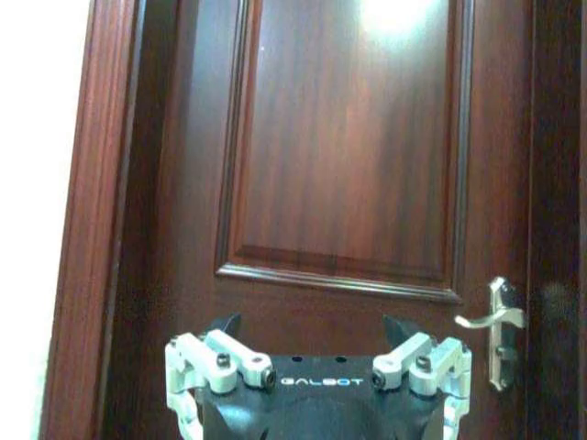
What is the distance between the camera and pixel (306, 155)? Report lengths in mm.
Roughly 556mm
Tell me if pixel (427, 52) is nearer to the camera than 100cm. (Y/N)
Y
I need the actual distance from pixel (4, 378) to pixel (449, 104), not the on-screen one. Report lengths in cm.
Roughly 78.8cm
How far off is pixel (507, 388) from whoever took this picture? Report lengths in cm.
Roughly 51.2cm
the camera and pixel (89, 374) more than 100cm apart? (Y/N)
N
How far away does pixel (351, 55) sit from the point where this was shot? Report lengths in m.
Roughly 0.571m
